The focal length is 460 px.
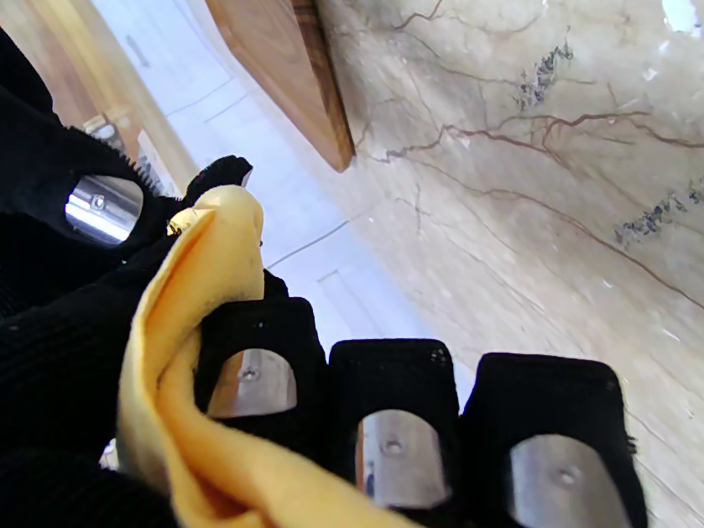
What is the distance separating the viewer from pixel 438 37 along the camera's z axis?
19.2cm

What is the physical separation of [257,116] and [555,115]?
60.6 centimetres

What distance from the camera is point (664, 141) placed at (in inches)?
5.08

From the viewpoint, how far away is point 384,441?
6.1cm

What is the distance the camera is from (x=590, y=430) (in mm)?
62

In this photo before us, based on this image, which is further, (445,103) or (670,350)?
(445,103)

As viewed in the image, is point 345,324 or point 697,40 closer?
point 697,40

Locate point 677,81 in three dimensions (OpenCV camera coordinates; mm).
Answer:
(75, -42, 117)

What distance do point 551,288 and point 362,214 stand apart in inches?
11.04

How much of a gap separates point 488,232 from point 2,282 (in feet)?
0.698

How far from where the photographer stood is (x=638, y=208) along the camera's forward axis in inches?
5.88

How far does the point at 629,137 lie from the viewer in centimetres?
13.8

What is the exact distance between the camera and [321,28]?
0.295 m

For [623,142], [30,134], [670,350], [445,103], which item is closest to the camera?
[30,134]

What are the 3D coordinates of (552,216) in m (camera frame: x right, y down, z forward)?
(0.077, -0.018, 0.190)

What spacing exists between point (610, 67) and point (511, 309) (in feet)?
0.546

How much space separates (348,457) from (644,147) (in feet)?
0.404

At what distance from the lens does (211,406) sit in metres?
0.065

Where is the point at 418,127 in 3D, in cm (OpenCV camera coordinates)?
(3.4, -7.2, 25.2)

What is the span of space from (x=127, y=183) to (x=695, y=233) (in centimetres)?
15.0

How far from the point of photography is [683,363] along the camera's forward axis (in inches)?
6.66

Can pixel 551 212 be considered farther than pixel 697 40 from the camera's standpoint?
Yes

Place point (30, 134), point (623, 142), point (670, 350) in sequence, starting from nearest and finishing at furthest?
point (30, 134), point (623, 142), point (670, 350)
